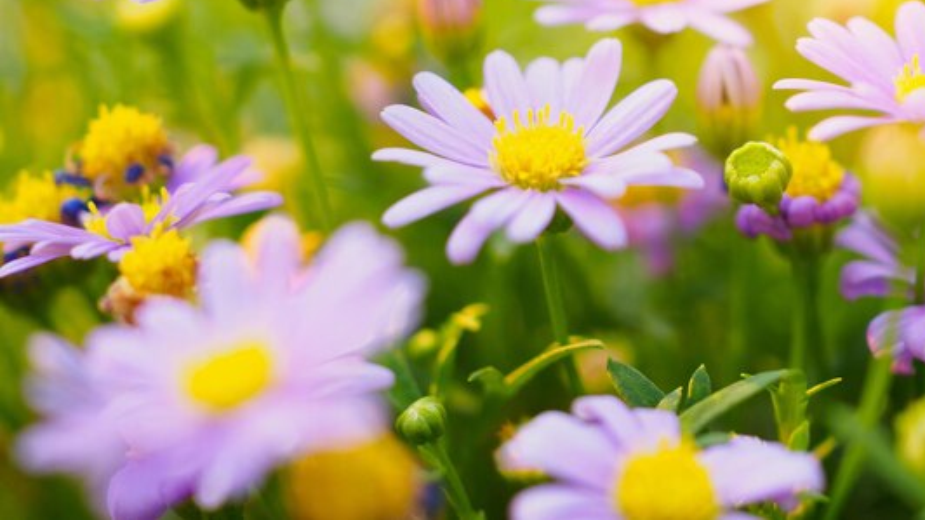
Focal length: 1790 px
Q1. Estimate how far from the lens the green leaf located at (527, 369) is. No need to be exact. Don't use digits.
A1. seven inches

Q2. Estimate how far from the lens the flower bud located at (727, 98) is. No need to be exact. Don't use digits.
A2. eight inches

